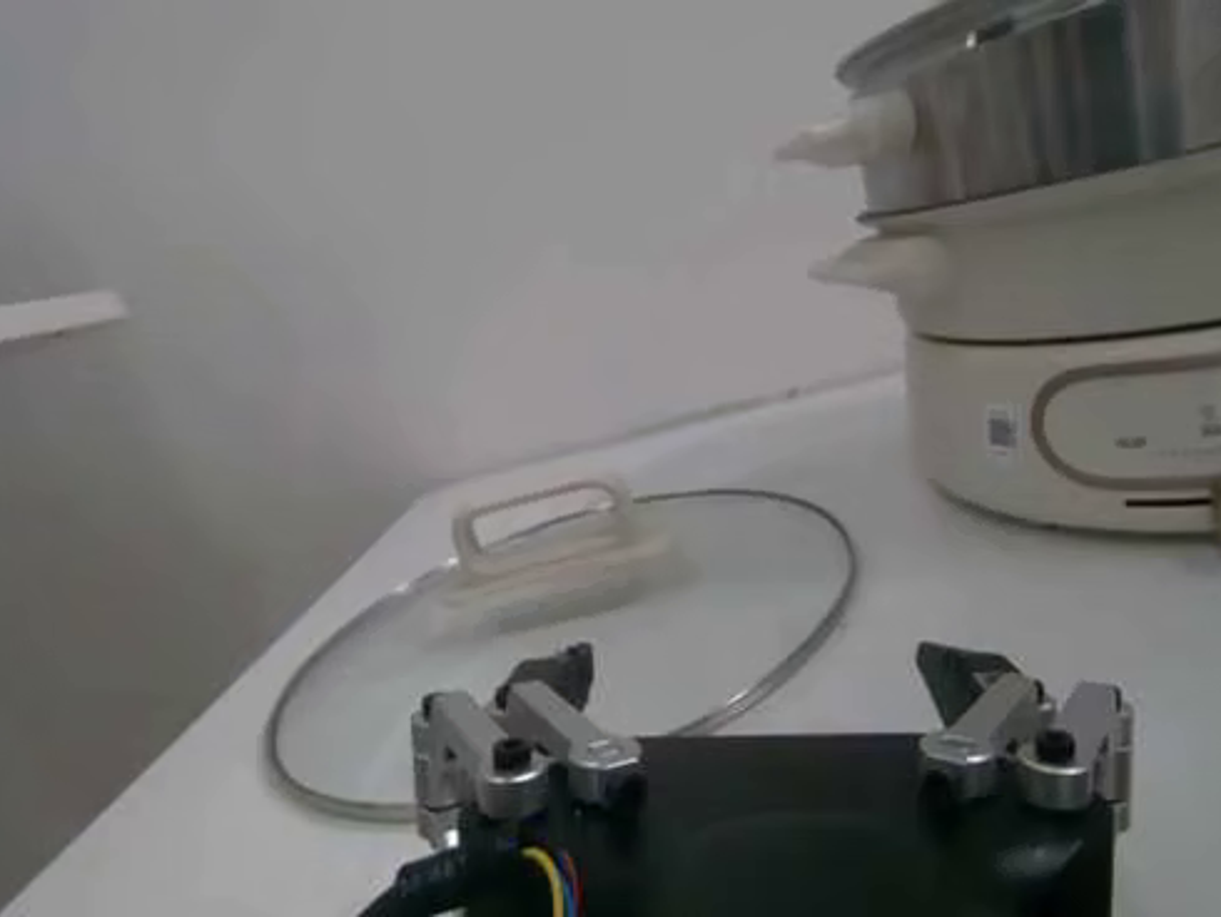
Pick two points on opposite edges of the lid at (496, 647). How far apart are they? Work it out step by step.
Actual size ≈ 29.0 cm
Opposite edges: (272, 714), (847, 543)
Size in the image = √((847 − 272)² + (714 − 543)²) = 600 px
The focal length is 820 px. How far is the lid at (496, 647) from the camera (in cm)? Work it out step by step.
Depth = focal length × actual size / size in the image = 820 × 29.0 / 600 = 39.6 cm
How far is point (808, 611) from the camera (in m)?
0.358
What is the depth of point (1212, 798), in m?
0.211
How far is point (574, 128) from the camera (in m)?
0.676
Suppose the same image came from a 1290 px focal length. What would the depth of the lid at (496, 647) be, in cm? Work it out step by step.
Depth = focal length × actual size / size in the image = 1290 × 29.0 / 600 = 62.4 cm
